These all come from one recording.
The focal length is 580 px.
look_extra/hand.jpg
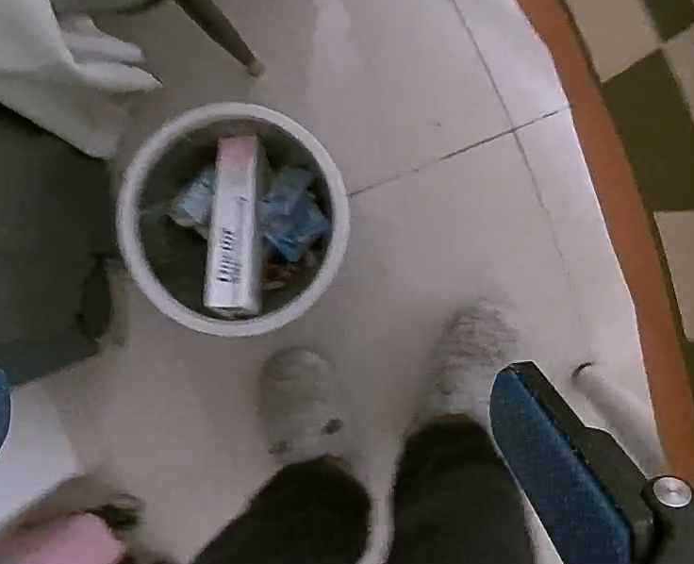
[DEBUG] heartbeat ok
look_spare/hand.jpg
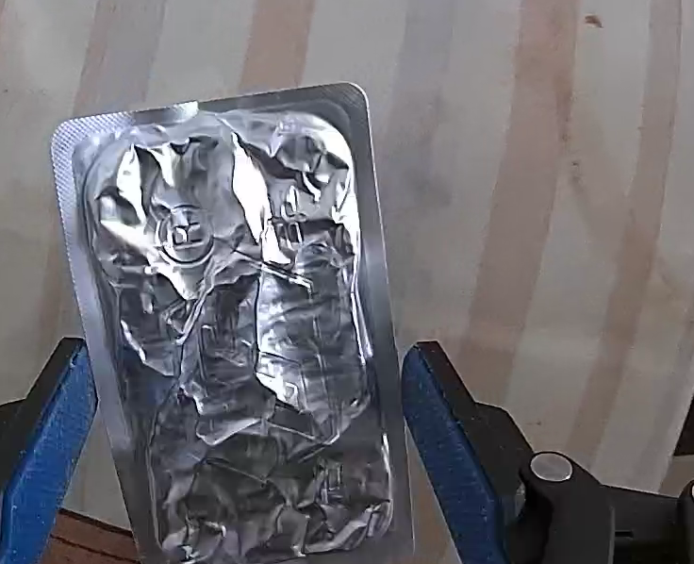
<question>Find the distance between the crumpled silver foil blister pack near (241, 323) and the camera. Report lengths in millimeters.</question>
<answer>113</answer>
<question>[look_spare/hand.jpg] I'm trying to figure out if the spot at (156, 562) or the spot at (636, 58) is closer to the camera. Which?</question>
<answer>spot at (156, 562)</answer>
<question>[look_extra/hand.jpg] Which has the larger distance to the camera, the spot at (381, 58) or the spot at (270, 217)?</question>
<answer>spot at (381, 58)</answer>
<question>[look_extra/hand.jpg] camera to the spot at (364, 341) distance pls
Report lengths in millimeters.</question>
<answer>918</answer>
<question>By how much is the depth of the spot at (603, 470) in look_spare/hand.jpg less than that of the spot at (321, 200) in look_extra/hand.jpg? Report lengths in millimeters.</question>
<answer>517</answer>
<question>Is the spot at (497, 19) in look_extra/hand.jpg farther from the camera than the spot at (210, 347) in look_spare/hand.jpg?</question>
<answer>yes</answer>
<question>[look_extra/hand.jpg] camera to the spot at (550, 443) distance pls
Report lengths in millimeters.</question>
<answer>98</answer>
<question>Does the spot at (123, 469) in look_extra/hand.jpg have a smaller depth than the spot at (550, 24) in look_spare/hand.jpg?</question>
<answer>no</answer>
